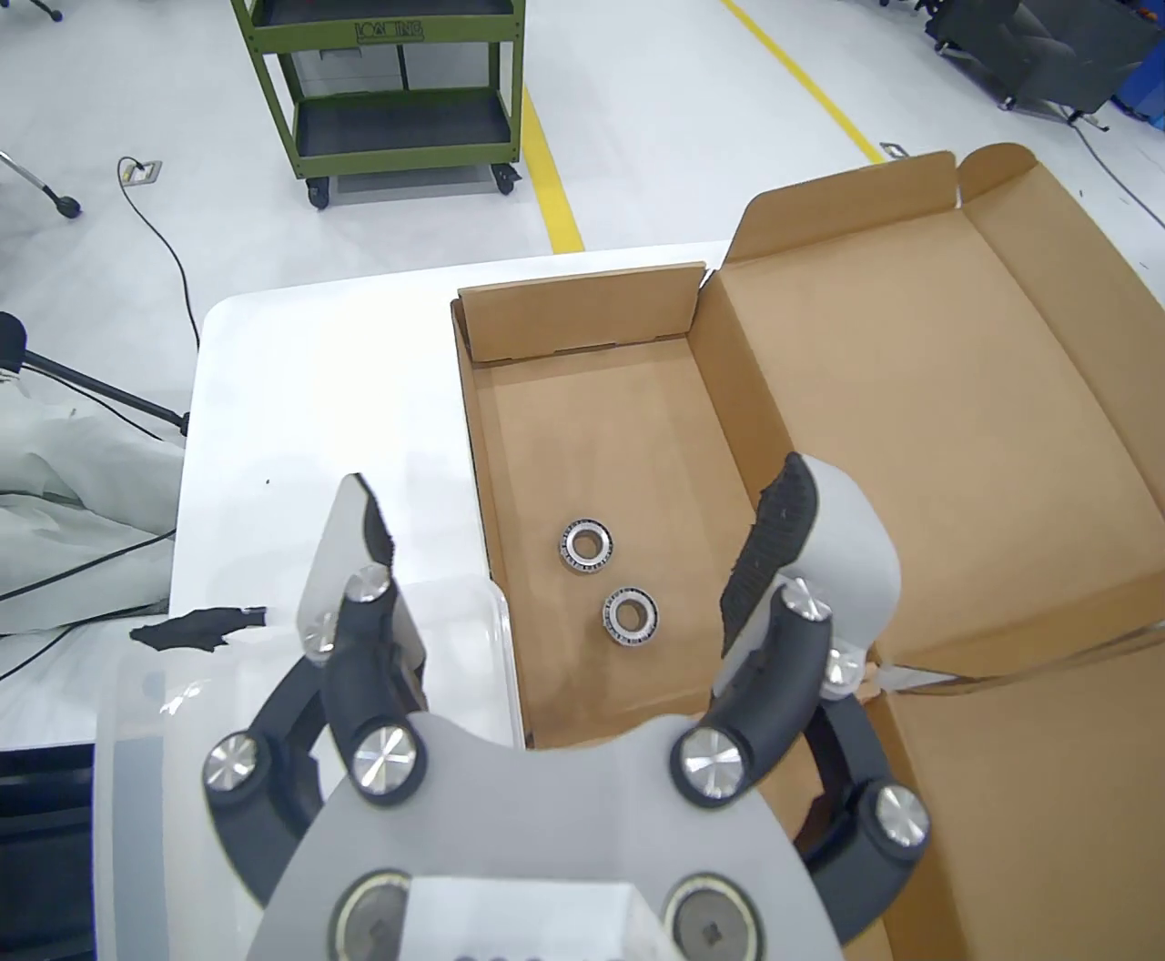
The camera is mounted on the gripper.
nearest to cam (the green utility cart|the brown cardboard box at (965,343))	brown cardboard box
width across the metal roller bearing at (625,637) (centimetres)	3.7
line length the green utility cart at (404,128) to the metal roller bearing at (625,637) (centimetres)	152.8
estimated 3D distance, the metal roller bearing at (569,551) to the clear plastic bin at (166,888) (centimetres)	31.8
